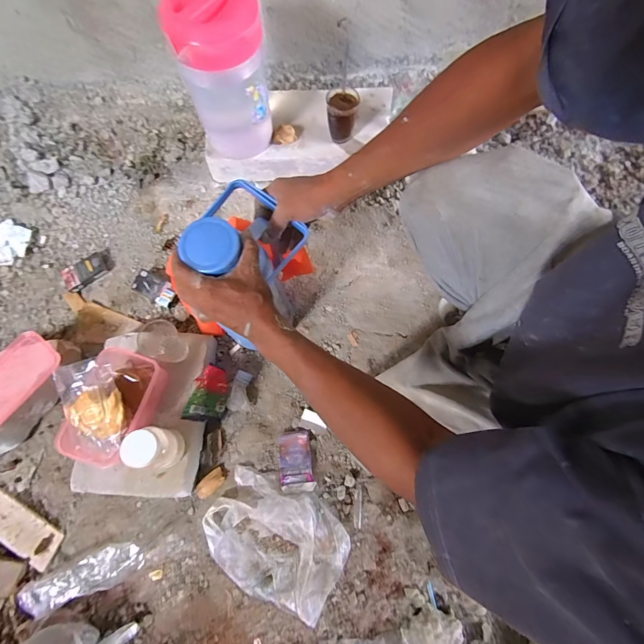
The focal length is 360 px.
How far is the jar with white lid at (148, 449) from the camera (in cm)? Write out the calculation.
Endpoints: (119, 449), (185, 449)
Physical size ≈ 10.9 cm
Size in pixels = 185 − 119 = 66 px
Distance = focal length × physical size / size in pixels = 360 × 10.9 / 66 = 59.5 cm
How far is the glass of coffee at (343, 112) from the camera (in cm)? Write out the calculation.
Endpoints: (343, 88), (343, 143)
Physical size ≈ 11.4 cm
Size in pixels = 143 − 88 = 55 px
Distance = focal length × physical size / size in pixels = 360 × 11.4 / 55 = 74.6 cm
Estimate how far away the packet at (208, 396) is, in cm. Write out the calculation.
Endpoints: (220, 368), (197, 420)
Physical size ≈ 10.8 cm
Size in pixels = √((220 − 197)² + (420 − 368)²) = 57 px
Distance = focal length × physical size / size in pixels = 360 × 10.8 / 57 = 68.2 cm
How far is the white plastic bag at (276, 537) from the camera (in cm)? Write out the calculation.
Endpoints: (206, 510), (339, 579)
Physical size ≈ 26.5 cm
Size in pixels = √((339 − 206)² + (579 − 510)²) = 150 px
Distance = focal length × physical size / size in pixels = 360 × 26.5 / 150 = 63.6 cm
